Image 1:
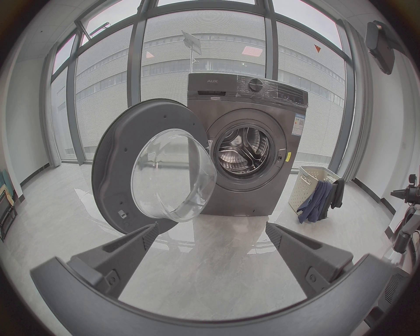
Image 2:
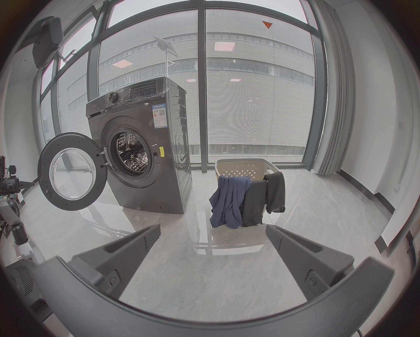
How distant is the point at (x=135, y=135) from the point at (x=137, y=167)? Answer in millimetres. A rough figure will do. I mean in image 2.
Close to 310 mm.
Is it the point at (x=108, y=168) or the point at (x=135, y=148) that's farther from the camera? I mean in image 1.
The point at (x=135, y=148) is more distant.
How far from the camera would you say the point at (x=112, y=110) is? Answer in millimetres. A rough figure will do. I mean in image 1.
Maybe 1100 mm.
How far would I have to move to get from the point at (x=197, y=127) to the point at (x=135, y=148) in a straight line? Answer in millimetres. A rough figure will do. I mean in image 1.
It comes to 240 mm.
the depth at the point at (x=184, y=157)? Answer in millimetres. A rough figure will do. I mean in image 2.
I'd say 771 mm.
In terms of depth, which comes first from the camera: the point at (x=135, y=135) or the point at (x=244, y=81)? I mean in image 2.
Looks like the point at (x=135, y=135).
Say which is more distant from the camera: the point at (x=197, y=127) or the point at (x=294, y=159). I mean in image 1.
I'd go with the point at (x=294, y=159).
